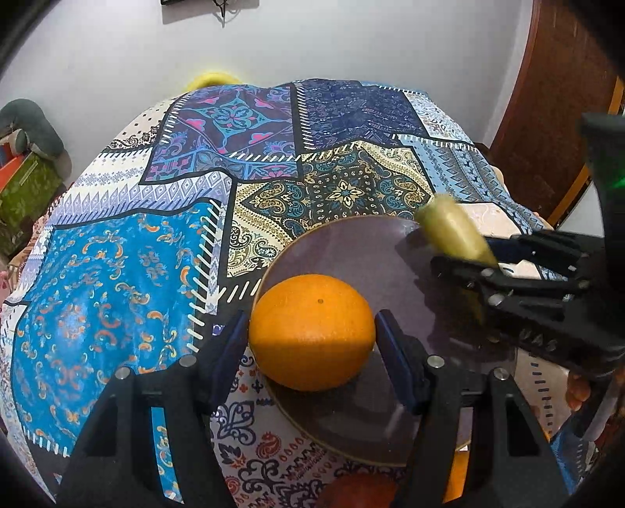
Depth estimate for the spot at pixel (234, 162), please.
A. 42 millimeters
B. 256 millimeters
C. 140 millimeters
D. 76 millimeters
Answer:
B. 256 millimeters
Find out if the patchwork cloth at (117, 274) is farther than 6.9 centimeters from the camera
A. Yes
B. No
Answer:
A. Yes
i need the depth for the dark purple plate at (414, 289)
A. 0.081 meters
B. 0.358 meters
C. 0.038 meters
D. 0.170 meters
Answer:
D. 0.170 meters
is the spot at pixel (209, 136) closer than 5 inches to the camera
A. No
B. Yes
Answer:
A. No
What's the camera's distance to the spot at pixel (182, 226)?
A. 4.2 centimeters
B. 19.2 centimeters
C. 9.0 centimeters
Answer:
B. 19.2 centimeters
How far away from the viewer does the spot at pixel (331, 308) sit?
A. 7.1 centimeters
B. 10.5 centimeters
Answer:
B. 10.5 centimeters
